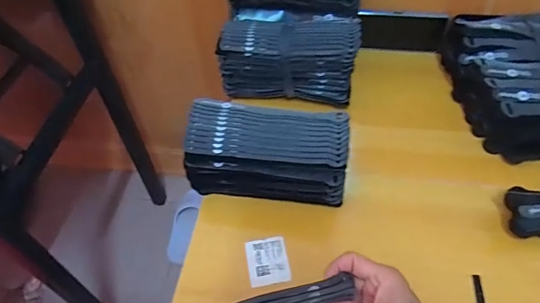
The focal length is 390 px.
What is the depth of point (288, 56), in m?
0.57
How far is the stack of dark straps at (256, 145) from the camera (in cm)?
51.0
